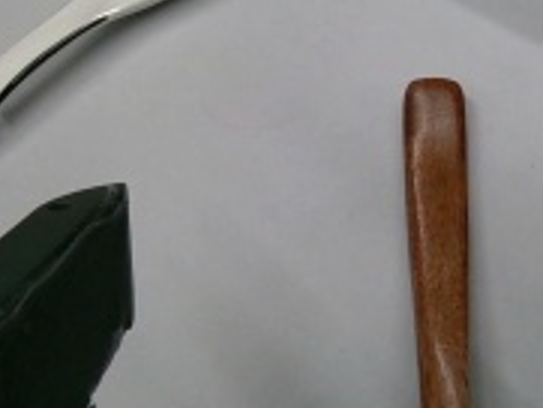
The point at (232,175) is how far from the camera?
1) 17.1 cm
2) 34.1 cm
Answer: 1
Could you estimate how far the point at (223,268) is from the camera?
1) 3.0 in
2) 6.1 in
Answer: 2
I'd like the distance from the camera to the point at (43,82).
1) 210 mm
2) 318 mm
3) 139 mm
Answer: 1
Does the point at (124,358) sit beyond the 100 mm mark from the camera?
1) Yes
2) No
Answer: 1
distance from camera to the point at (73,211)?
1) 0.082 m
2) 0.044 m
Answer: 1
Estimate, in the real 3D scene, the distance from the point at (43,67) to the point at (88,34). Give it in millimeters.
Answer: 19 mm.
